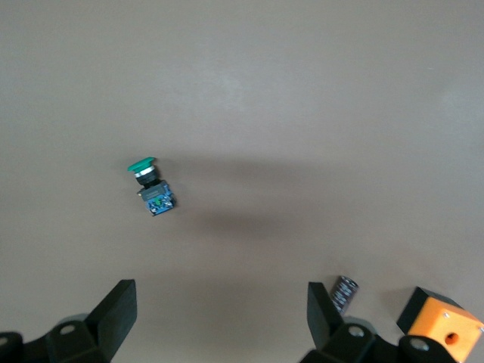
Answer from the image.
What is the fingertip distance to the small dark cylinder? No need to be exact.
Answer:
The Euclidean distance from the gripper fingertips to the small dark cylinder is 352 millimeters.
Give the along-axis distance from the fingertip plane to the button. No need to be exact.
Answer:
The approach-axis offset between the TCP and the button is 244 millimeters.
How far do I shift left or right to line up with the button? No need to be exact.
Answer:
The lateral offset of the button from the gripper fingertips is 108 millimeters to the left.
